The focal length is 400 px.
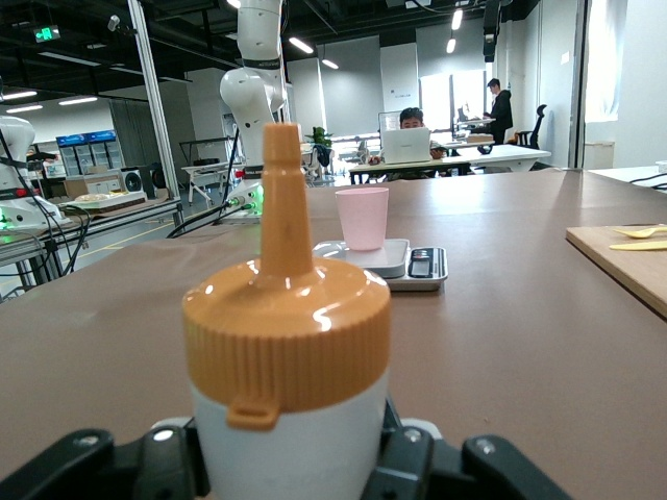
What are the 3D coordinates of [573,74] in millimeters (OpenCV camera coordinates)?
(874, -653, 1469)

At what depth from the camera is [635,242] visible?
566 millimetres

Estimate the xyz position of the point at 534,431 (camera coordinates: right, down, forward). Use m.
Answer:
(0.129, 0.117, 0.260)

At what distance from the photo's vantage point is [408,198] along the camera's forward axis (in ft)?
4.118

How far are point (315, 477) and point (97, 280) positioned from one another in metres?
0.725

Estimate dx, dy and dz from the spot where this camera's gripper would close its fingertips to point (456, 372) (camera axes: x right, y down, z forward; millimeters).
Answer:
(111, 40, 169)

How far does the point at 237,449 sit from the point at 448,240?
69.1cm

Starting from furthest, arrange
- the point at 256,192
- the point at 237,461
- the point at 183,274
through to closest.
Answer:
the point at 256,192 > the point at 183,274 > the point at 237,461

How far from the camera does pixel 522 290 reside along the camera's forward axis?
0.486 meters

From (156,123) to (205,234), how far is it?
115.4 centimetres

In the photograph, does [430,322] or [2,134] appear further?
[2,134]

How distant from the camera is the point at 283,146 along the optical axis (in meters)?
0.089

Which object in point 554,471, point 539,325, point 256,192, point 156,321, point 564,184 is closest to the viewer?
point 554,471

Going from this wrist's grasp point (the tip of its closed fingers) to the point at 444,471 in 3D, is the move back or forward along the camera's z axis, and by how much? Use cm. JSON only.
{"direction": "back", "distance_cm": 5.8}

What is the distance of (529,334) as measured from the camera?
380 millimetres

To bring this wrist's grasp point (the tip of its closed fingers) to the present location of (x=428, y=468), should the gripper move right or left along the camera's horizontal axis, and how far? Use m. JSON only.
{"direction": "right", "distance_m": 0.035}

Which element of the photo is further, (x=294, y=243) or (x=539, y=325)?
(x=539, y=325)

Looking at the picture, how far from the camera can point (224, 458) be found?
0.089m

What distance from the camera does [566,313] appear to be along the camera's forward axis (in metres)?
0.415

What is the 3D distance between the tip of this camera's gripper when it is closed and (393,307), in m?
0.317

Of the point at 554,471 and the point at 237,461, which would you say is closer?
the point at 237,461

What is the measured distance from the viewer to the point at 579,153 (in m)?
1.520

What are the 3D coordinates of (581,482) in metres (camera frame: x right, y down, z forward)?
(0.135, 0.128, 0.221)

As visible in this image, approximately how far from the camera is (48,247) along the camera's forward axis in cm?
132.7

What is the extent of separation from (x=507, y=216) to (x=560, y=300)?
1.543ft

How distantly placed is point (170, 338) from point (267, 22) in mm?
864

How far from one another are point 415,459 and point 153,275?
2.219ft
